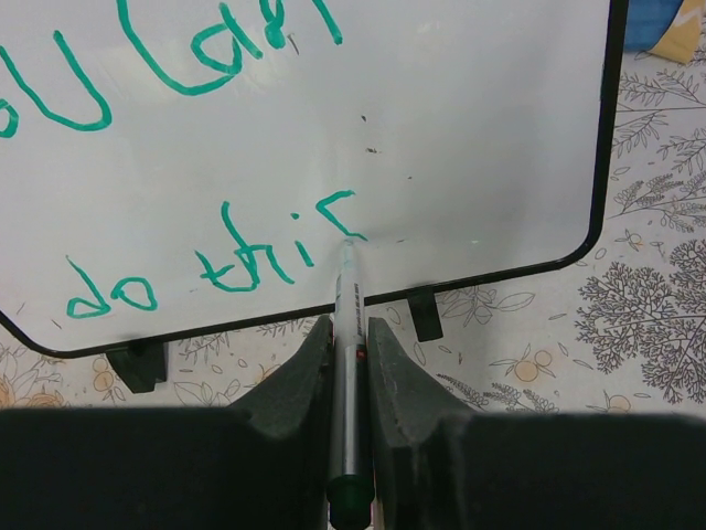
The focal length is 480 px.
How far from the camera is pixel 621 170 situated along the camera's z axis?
0.265 meters

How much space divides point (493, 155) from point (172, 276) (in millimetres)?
157

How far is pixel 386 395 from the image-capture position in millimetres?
86

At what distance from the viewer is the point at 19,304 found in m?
0.241

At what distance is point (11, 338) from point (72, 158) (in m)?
0.171

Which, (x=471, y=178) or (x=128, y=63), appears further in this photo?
(x=471, y=178)

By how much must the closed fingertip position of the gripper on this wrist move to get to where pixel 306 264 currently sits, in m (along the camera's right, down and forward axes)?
(-0.023, -0.020, 0.078)

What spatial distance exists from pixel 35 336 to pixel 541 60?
0.910ft

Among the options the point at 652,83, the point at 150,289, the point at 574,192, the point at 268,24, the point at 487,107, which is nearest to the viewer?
the point at 268,24

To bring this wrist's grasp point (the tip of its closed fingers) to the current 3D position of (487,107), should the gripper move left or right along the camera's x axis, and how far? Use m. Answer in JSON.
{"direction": "right", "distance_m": 0.051}

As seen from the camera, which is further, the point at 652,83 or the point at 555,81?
the point at 652,83

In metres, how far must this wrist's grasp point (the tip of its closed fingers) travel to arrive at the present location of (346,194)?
0.075

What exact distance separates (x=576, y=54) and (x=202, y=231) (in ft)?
0.543

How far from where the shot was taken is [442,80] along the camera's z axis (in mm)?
175

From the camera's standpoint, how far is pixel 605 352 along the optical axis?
242mm

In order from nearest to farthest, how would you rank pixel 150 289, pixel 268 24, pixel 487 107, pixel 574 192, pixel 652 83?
pixel 268 24
pixel 487 107
pixel 574 192
pixel 150 289
pixel 652 83

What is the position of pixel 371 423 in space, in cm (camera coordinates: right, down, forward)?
(0.4, 3.4, 10.1)

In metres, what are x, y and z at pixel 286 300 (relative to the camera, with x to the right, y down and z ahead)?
(-0.034, 0.018, 0.240)

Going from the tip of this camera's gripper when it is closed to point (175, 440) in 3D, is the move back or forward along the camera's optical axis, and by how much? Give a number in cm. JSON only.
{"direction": "back", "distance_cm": 11.6}

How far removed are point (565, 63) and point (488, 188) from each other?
0.055 meters

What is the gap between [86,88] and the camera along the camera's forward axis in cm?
17.3

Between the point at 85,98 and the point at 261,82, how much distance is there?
66 mm

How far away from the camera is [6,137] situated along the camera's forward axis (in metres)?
0.184

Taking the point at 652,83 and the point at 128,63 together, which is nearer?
the point at 128,63

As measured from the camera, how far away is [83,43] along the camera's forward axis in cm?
16.3

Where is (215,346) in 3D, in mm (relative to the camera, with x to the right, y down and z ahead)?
(-79, 47, 274)

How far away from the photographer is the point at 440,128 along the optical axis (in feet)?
0.615
